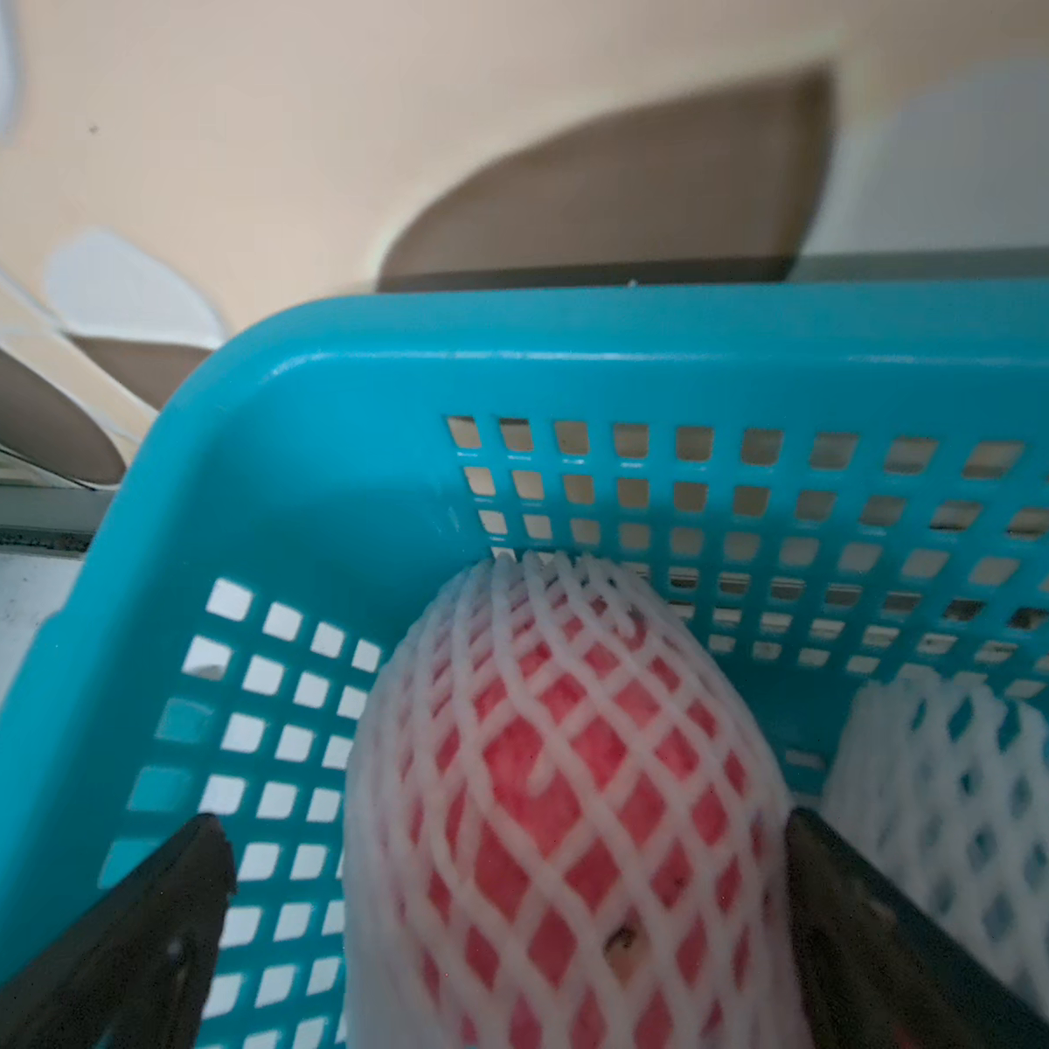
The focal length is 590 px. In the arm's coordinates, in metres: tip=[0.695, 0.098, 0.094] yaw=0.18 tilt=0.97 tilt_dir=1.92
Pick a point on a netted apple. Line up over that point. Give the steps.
Netted apple: pixel (545, 771)
Going straight down, the gripper lands at: (495, 849)
Error right in the picture ≈ 0.011 m
Error up in the picture ≈ 0.010 m
Picture right, in the arm's axes = (cos(yaw), sin(yaw)) = (cos(0.18), sin(0.18)) = (0.984, 0.179)
Picture up, in the arm's axes = (-sin(yaw), cos(yaw)) = (-0.179, 0.984)
Move = error right × picture right + error up × picture up = 0.011 × (0.984, 0.179) + 0.010 × (-0.179, 0.984) = (0.009, 0.012) m
Target = tip + move = (0.695, 0.098) + (0.009, 0.012) = (0.704, 0.110) m
Length of the move = √(0.009² + 0.012²) = 0.015 m
Lined up already (within 0.02 m)? 0.015 < 0.02, so yes
